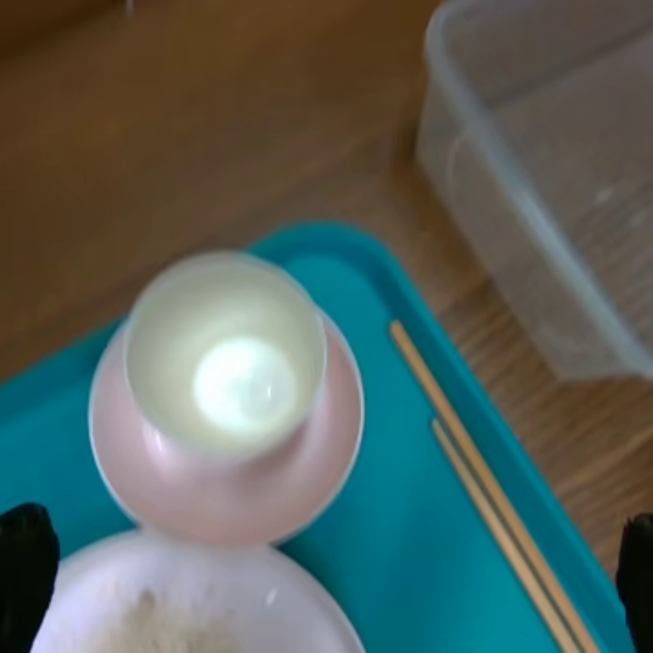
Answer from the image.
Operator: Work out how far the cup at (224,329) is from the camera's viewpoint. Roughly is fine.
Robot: approximately 230 mm
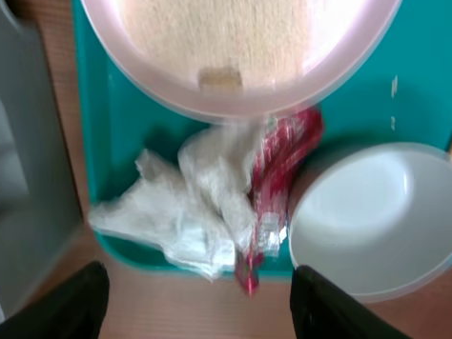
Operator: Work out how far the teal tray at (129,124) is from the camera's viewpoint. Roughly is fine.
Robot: approximately 226 mm
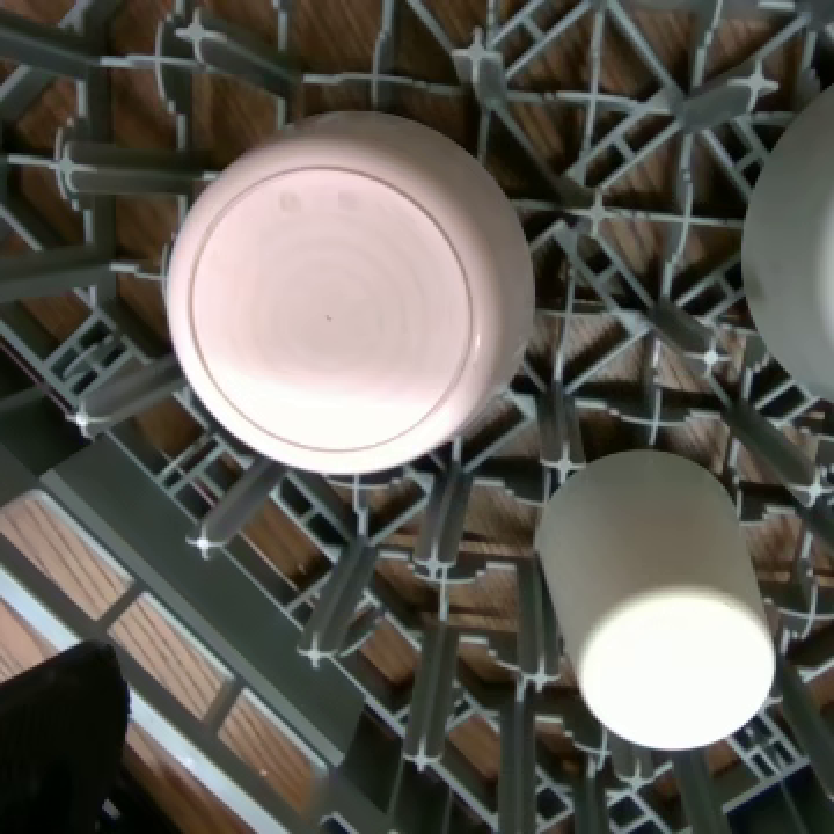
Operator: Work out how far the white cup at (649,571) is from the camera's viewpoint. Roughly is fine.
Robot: approximately 216 mm
